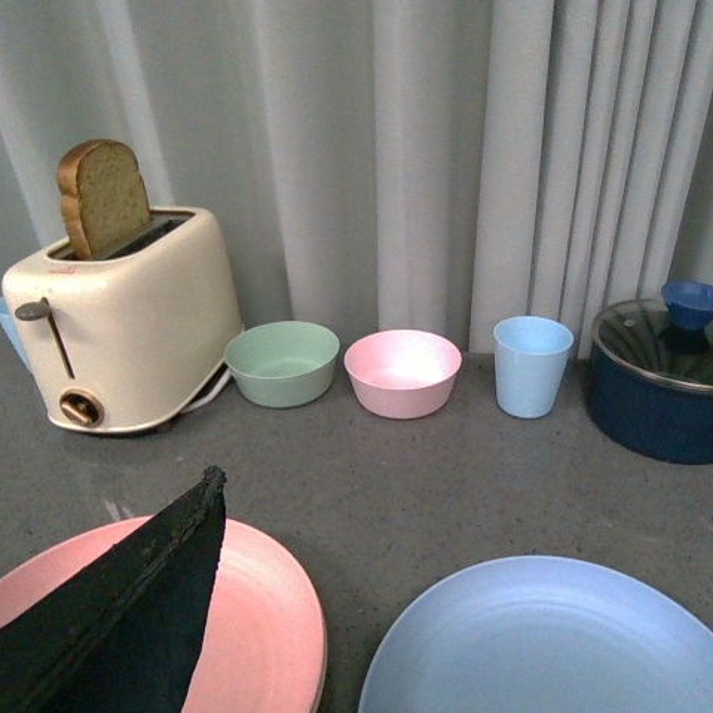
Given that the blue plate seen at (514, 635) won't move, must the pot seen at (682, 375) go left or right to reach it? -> Left
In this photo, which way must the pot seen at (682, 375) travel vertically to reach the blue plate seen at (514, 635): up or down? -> Down
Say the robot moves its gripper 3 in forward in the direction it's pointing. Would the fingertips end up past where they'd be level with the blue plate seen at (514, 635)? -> No
